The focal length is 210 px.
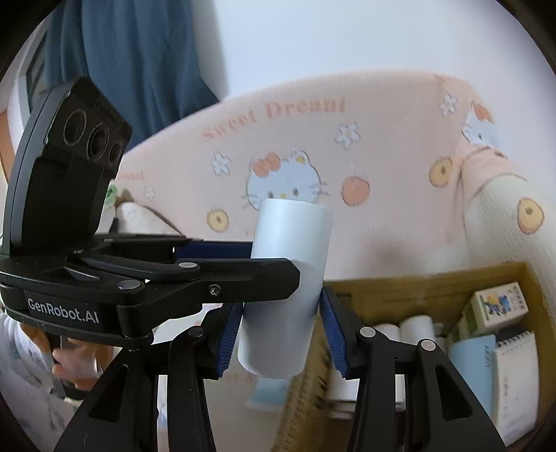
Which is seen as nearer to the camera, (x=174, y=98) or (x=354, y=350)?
(x=354, y=350)

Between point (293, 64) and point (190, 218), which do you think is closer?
point (293, 64)

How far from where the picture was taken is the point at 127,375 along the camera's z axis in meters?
0.044

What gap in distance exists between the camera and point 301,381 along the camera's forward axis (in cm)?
18.0

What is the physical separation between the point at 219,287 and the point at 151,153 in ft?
2.080

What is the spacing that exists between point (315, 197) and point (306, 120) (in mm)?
174

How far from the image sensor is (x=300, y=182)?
0.464 metres

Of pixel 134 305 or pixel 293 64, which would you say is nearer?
pixel 134 305

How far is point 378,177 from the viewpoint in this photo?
437mm

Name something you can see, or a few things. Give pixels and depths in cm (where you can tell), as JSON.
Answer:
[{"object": "white rolls", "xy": [414, 330], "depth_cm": 21.0}, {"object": "paper roll", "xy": [288, 243], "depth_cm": 9.8}, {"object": "cardboard box", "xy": [427, 282]}]

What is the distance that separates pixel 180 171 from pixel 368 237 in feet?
1.650

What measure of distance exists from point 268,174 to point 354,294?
31.9 centimetres

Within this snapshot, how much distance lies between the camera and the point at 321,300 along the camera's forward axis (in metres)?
0.106

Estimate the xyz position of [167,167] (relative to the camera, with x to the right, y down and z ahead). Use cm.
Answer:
(-31.7, -19.7, 52.7)

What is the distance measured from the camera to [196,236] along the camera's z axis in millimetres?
611

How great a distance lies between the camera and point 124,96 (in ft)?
1.515

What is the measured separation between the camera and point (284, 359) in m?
0.097

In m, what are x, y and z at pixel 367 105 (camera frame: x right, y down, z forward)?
(0.199, -0.296, 0.388)
